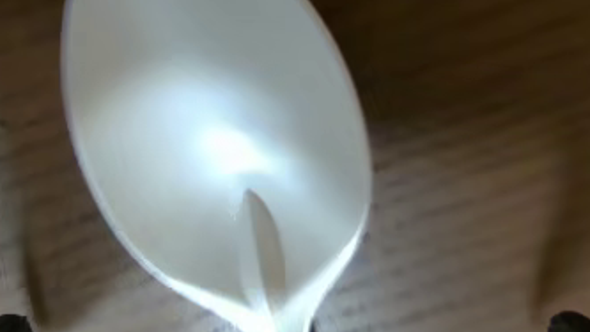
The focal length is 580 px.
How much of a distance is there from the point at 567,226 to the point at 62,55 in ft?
0.27

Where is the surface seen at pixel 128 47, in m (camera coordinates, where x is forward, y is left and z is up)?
(0.076, 0.022, 0.016)

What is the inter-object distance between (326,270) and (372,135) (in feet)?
0.07

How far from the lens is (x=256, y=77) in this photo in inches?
3.08

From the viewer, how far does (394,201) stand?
0.305ft

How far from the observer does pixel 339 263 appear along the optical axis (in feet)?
0.29

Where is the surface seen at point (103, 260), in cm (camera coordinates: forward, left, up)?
(9.5, 3.2, -1.6)

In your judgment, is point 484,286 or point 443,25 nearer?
point 443,25

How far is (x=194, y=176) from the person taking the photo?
0.09m

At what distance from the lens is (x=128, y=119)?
80 mm

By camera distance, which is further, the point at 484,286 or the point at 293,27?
the point at 484,286

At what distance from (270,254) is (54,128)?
3.7 cm

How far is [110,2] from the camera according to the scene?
7.4 centimetres

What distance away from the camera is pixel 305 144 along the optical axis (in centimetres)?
8.2

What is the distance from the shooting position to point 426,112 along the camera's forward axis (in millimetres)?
86

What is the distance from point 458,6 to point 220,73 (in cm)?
3.4

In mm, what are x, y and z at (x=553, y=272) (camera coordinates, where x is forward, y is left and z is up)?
(101, -45, -18)

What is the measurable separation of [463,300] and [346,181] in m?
0.04

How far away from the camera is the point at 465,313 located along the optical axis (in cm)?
10.4

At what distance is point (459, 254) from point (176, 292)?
0.05 m
